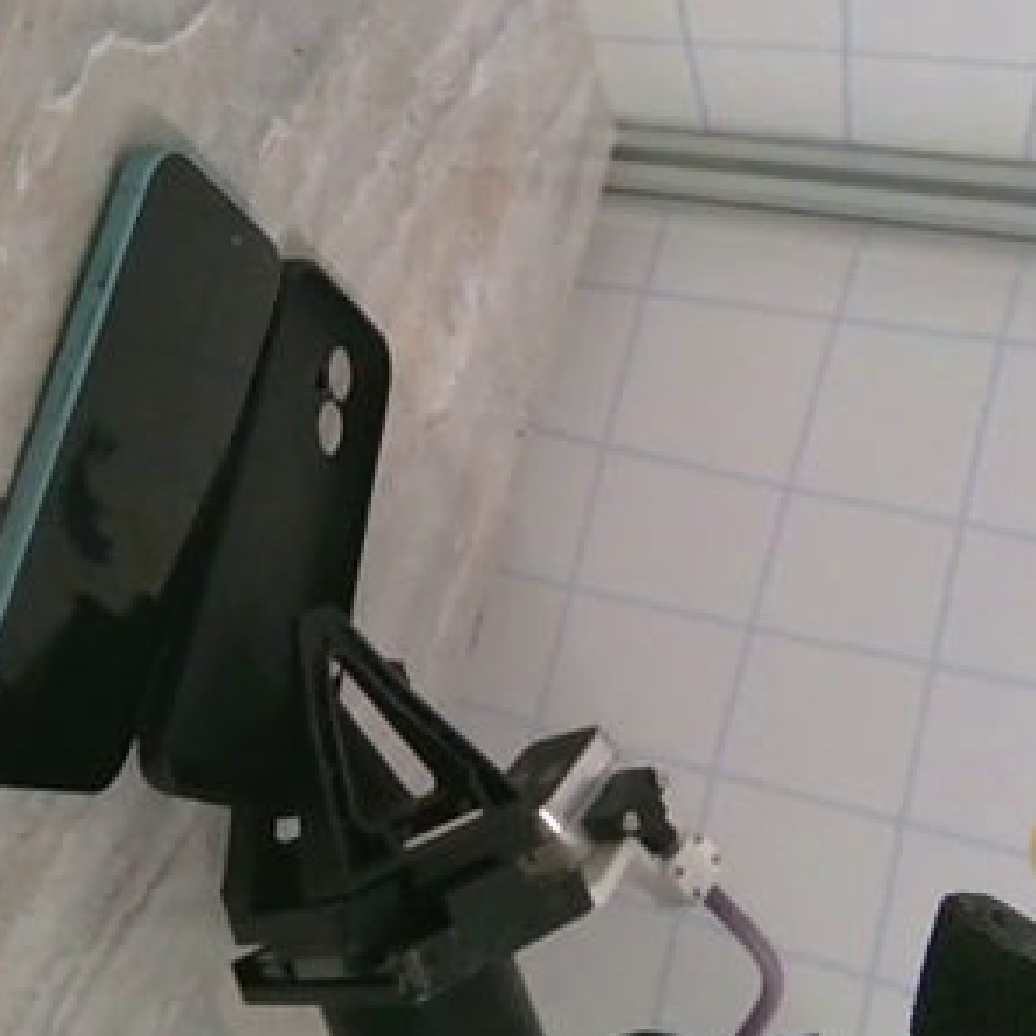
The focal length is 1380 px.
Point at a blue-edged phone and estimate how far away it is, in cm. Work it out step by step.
Pixel: (152, 365)
Edges: (14, 786), (214, 185)
Apparent span = sqrt((214 - 14)**2 + (786 - 185)**2) = 633 px
Physical span ~ 14.5 cm
Distance = focal length * physical span / apparent span = 1380 * 14.5 / 633 = 31.6 cm
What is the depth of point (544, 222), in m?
0.600
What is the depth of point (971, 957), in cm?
8.7
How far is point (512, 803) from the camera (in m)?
0.370
